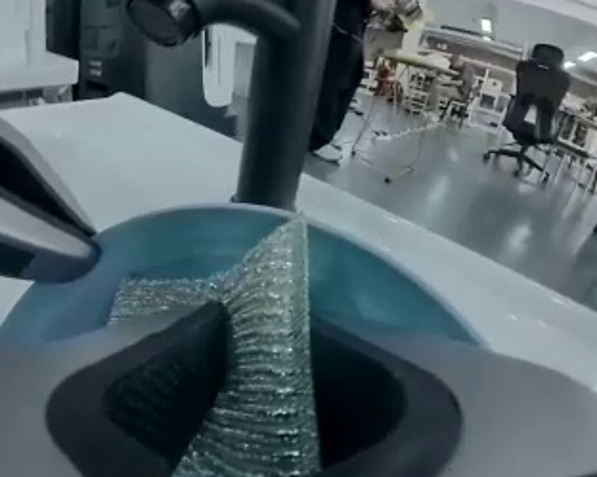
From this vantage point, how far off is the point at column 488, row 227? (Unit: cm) 132.8 cm
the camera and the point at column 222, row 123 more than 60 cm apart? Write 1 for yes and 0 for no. 1
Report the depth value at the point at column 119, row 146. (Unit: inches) 9.1 in
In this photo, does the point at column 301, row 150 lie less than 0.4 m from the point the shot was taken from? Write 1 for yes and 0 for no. 1
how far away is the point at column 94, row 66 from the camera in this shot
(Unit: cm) 82.4 cm
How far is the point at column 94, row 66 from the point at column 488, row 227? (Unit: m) 1.923 m
